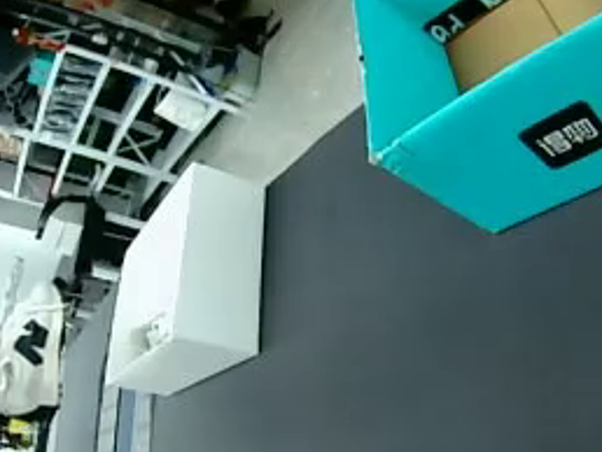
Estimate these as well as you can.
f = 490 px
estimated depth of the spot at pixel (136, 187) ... 4.85 metres.
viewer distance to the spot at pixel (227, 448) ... 0.70 metres.
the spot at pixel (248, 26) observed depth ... 3.86 metres.
